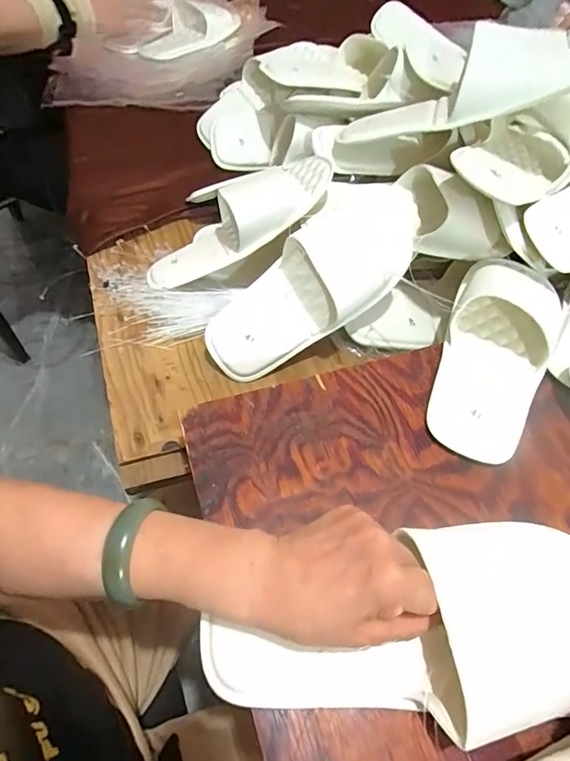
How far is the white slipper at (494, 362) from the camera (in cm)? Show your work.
Edge pixels: (524, 267), (458, 455)
Physical size parallel to the image plane ≈ 18.3 cm
Size in pixels = sqrt((524 - 458)^2 + (455 - 267)^2) = 199 px
Focal length ≈ 450 px
Depth = focal length * physical size / size in pixels = 450 * 18.3 / 199 = 41.4 cm
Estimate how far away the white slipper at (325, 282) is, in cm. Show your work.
Edge pixels: (211, 357), (417, 206)
Physical size parallel to the image plane ≈ 25.6 cm
Size in pixels = sqrt((417 - 211)^2 + (357 - 206)^2) = 255 px
Depth = focal length * physical size / size in pixels = 450 * 25.6 / 255 = 45.2 cm
